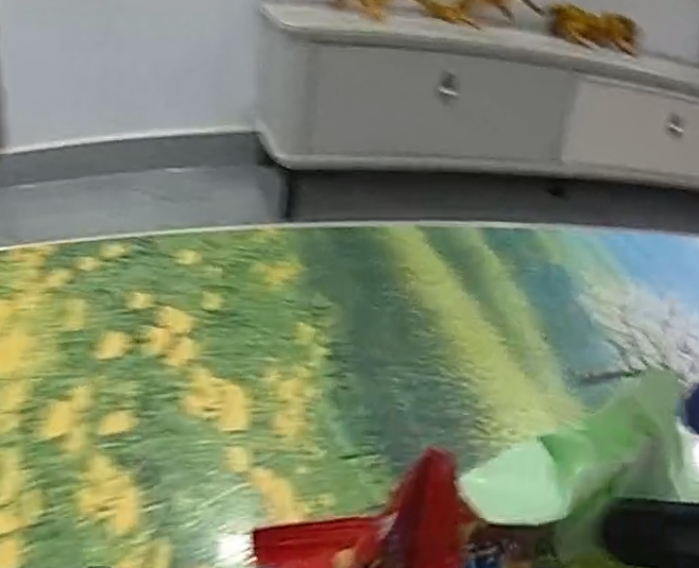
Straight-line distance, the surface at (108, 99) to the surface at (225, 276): 1275 millimetres.
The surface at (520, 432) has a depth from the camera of 228 millimetres.
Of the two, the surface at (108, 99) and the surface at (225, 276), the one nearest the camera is the surface at (225, 276).
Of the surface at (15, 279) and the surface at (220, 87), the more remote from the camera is the surface at (220, 87).
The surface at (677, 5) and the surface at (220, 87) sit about 1268 millimetres from each other.
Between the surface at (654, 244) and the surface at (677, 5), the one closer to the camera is the surface at (654, 244).
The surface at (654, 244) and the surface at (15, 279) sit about 360 millimetres from each other.
